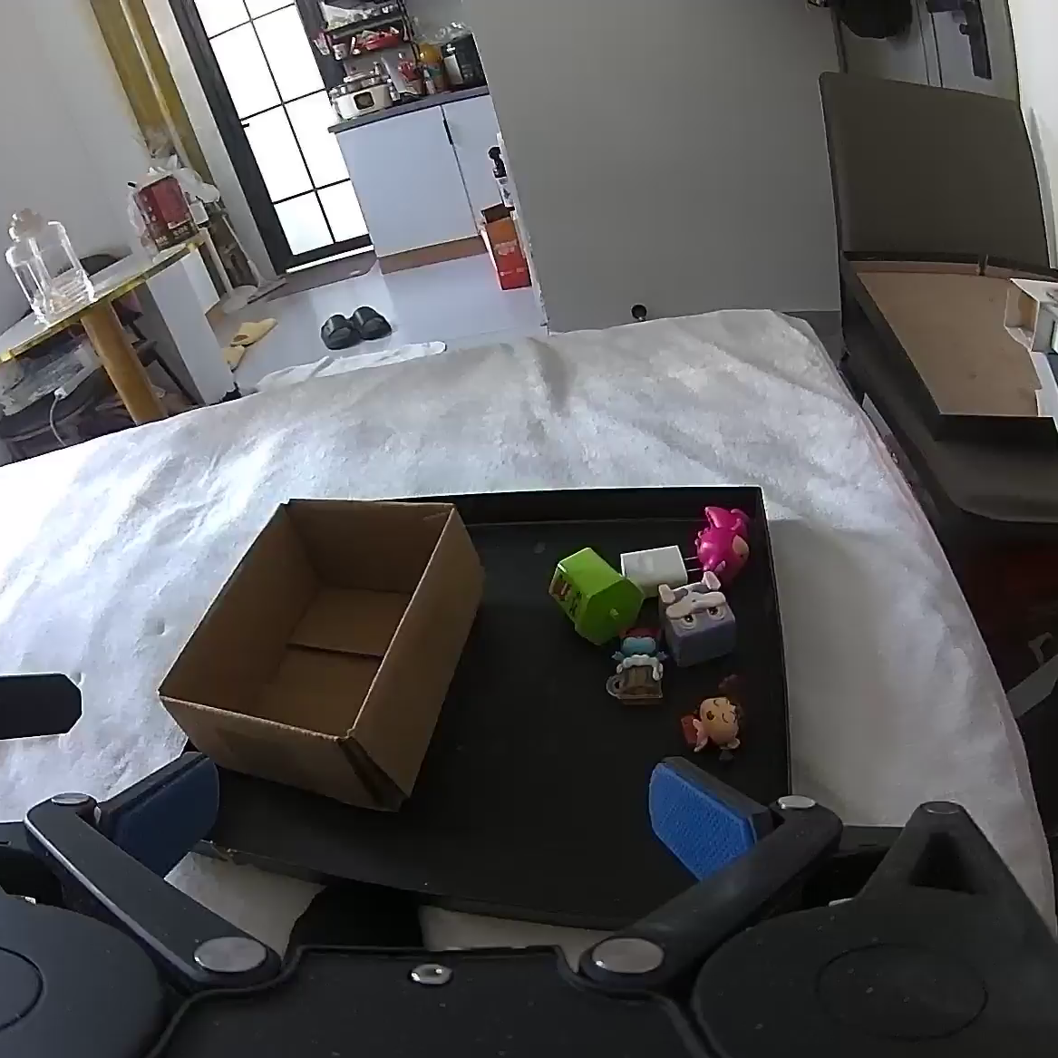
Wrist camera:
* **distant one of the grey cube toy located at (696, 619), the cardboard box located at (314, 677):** cardboard box
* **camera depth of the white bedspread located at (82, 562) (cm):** 74
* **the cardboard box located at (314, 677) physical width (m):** 0.17
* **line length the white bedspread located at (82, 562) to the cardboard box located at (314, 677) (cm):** 44
